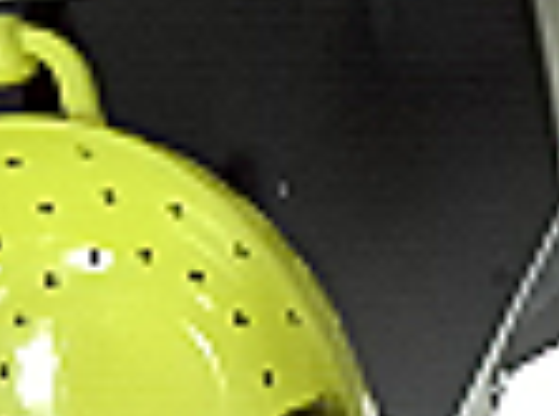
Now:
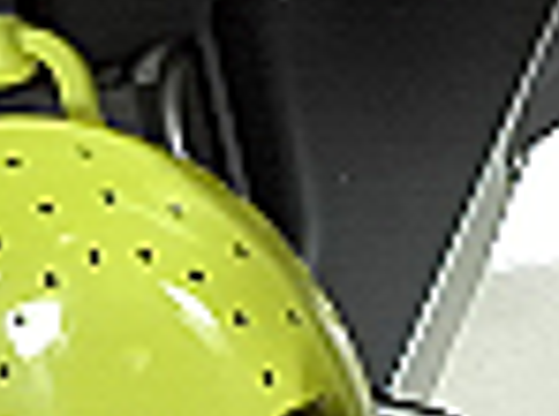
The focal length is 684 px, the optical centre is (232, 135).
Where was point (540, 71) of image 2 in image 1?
[524, 307]
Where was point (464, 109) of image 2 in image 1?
[448, 336]
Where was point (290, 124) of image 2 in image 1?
hidden
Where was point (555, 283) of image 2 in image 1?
out of view
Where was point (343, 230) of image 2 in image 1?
out of view
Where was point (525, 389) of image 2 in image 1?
out of view
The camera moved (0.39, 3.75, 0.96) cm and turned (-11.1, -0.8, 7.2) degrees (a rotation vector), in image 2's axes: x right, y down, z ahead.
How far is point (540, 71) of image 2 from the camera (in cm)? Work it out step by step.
Same point in image 1: (524, 307)
Lens distortion: small
Without the rotation = (524, 307) rotated by (11.1, 0.8, -7.2) degrees = (539, 135)
Parallax in y = 135 - 71 = 64 px
Pixels from centre = 135 - 135 = 0 px
Depth = (focal length * move down - pixels from centre * move ahead) / parallax = (684 * 3.75 - 0 * 0.96) / 64 = (2565 - 0) / 64 = 2565 / 64 = 40.1 cm
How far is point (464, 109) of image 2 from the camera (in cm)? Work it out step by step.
Same point in image 1: (448, 336)
Lens distortion: small
Without the rotation = (448, 336) rotated by (11.1, 0.8, -7.2) degrees = (466, 171)
Parallax in y = 171 - 109 = 62 px
Pixels from centre = 171 - 135 = 36 px
Depth = (focal length * move down - pixels from centre * move ahead) / parallax = (684 * 3.75 - 36 * 0.96) / 62 = (2565 - 34.56) / 62 = 2530.44 / 62 = 40.8 cm
